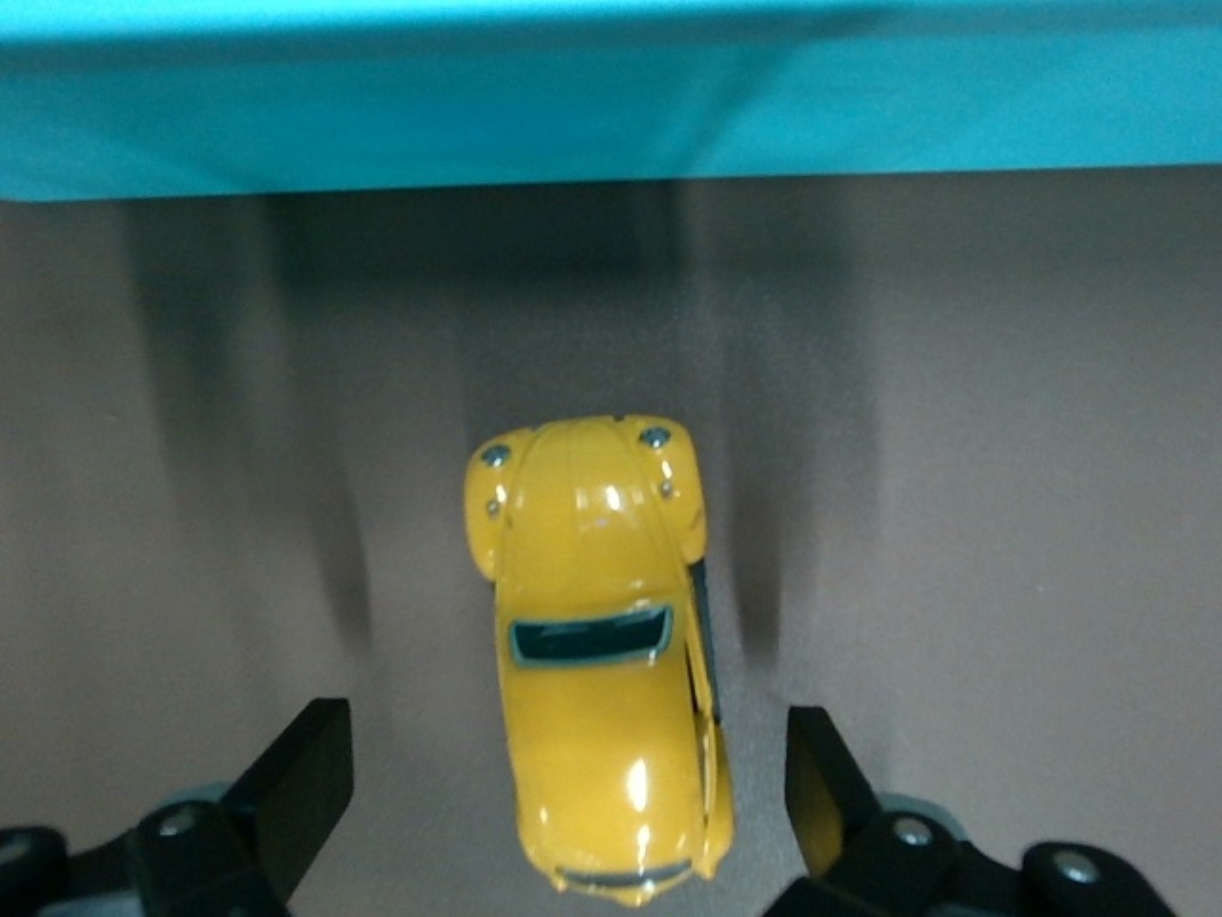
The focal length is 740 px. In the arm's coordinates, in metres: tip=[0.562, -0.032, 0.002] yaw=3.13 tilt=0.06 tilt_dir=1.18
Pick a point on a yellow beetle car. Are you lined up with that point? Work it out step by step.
Yellow beetle car: at (587, 533)
Spot straight below the gripper: (570, 746)
Error right in the picture ≈ 0.006 m
Error up in the picture ≈ 0.053 m
Picture right, in the arm's axes = (cos(yaw), sin(yaw)) = (cos(3.13), sin(3.13)) = (-1.000, 0.012)
Picture up, in the arm's axes = (-sin(yaw), cos(yaw)) = (-0.012, -1.000)
Move = error right × picture right + error up × picture up = 0.006 × (-1.000, 0.012) + 0.053 × (-0.012, -1.000) = (-0.007, -0.053) m
Target = tip + move = (0.562, -0.032) + (-0.007, -0.053) = (0.555, -0.085) m
Distance to move = √((-0.007)² + (-0.053)²) = 0.053 m
Lined up (within 0.02 m)? 0.053 ≥ 0.02, so no
